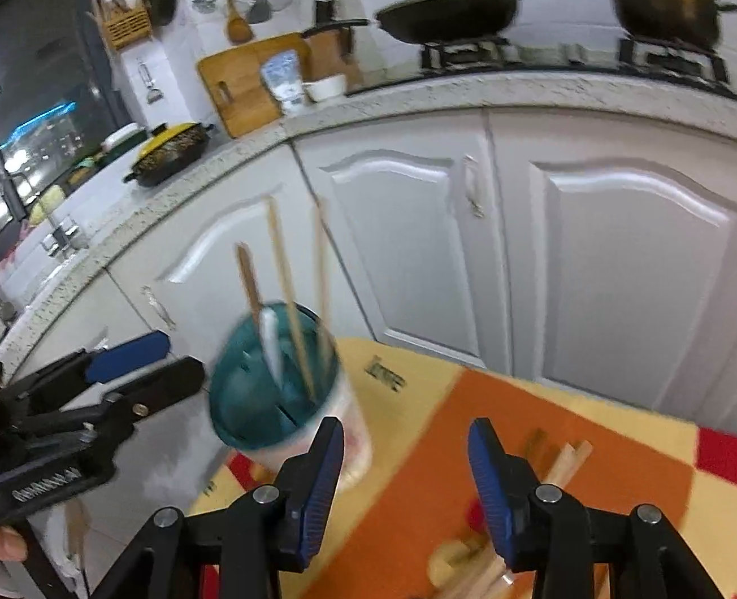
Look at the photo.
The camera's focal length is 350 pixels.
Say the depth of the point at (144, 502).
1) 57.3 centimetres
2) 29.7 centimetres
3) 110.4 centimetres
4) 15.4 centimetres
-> 1) 57.3 centimetres
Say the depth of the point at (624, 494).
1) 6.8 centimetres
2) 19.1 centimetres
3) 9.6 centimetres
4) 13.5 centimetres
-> 2) 19.1 centimetres
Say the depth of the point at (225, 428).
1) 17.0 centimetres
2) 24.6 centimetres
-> 2) 24.6 centimetres
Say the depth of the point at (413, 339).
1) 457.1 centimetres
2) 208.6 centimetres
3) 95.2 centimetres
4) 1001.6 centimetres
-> 3) 95.2 centimetres
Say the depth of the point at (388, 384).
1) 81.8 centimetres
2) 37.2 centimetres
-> 2) 37.2 centimetres
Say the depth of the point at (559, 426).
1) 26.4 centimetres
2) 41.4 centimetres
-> 1) 26.4 centimetres
